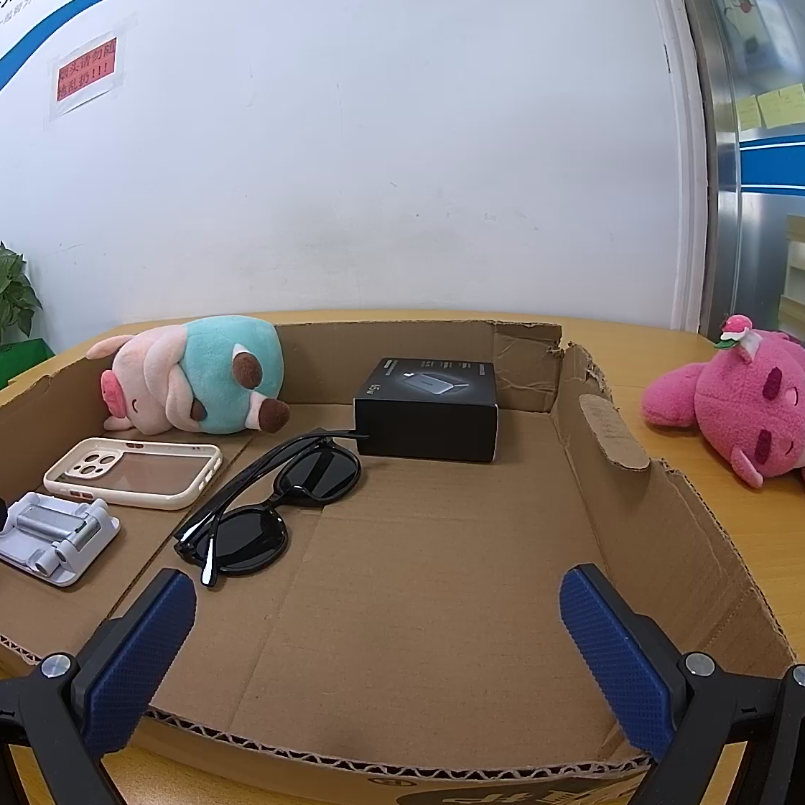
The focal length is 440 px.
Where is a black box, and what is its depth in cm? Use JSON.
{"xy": [416, 407], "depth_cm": 29.1}
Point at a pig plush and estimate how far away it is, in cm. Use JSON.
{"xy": [205, 375], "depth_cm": 31.2}
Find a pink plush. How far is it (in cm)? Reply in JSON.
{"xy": [732, 404], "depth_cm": 25.7}
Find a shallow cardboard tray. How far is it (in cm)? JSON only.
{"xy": [401, 663], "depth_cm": 16.6}
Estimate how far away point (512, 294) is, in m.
0.791
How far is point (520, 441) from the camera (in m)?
0.329
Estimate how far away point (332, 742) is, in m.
0.133
